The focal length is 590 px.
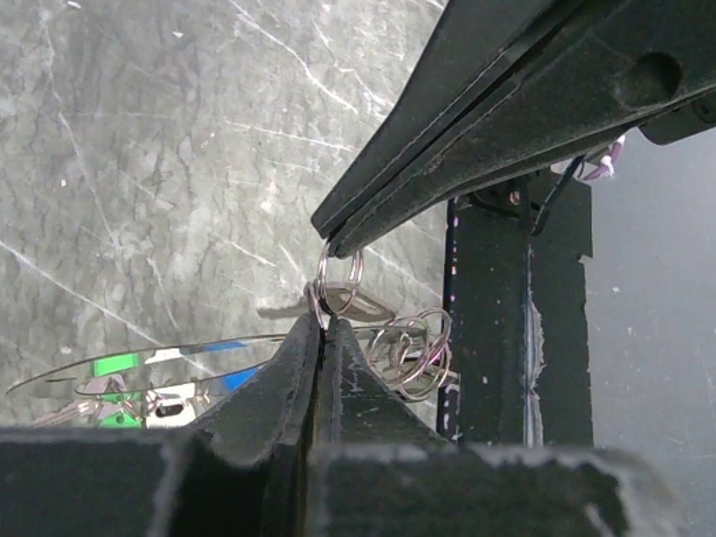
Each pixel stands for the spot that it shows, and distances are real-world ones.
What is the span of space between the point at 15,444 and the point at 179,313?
319mm

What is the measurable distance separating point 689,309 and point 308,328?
0.454 m

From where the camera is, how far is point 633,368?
1.459 feet

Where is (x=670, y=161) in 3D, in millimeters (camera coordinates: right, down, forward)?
(285, -98, 538)

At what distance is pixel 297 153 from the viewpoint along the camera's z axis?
40.3 centimetres

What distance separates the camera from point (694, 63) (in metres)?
0.081

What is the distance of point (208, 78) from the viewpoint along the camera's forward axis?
1.304ft

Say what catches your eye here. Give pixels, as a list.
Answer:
- keyring (133,354)

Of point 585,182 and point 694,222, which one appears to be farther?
point 694,222

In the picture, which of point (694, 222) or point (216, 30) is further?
point (694, 222)

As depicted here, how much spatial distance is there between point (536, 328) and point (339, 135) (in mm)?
196

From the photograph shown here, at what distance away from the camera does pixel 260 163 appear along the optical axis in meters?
0.391

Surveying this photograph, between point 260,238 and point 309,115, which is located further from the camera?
point 309,115

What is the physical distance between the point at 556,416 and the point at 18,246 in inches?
13.90

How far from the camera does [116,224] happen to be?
34.5cm

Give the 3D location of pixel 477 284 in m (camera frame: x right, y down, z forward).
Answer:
(0.085, 0.011, 0.420)

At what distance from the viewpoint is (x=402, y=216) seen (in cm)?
12.6

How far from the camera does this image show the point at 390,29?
470mm
